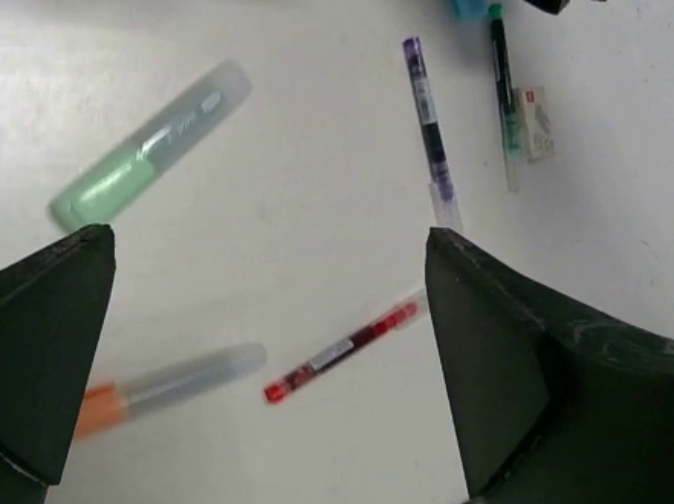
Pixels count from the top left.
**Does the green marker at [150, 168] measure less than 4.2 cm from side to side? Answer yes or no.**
yes

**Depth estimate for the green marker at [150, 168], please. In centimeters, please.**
27.8 cm

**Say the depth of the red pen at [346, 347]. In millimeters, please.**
343 mm

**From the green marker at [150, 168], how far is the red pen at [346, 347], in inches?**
6.1 in

